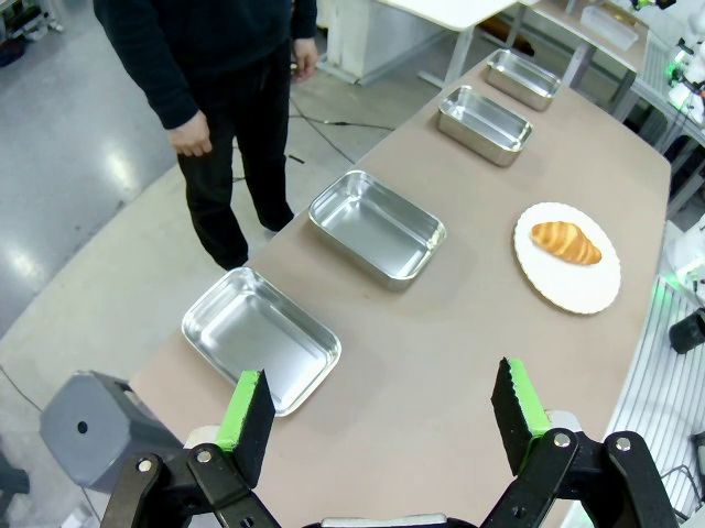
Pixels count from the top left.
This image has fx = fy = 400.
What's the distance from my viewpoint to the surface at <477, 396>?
Its depth is about 51.6 cm.
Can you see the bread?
Yep
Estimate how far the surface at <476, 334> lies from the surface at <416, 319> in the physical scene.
It comes to 9.2 cm.
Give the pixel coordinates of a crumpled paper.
There isn't a crumpled paper in this view.
